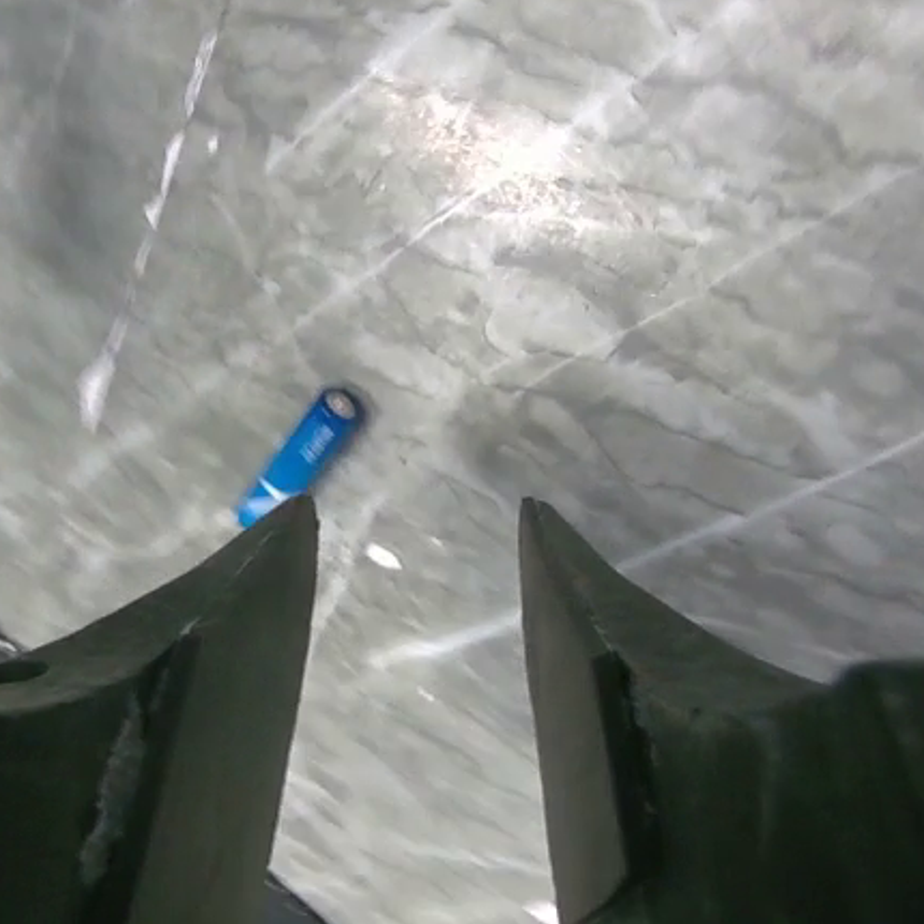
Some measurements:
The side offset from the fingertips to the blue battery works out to 1.9 cm to the left.
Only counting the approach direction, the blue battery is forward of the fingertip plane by 3.2 cm.
